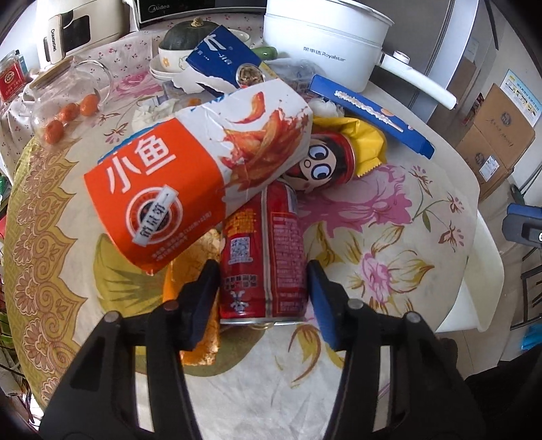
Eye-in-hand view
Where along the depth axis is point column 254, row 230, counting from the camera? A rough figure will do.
0.10 m
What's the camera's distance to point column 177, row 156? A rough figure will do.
0.08 m
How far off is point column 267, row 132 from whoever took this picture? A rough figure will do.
0.10 m
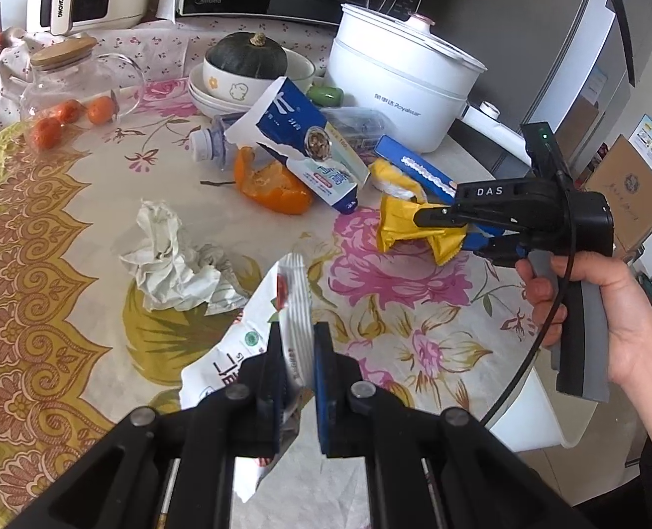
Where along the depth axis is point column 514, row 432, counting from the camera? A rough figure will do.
0.35 m
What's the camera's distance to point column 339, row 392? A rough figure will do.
0.08 m
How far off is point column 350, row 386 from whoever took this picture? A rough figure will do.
0.08 m
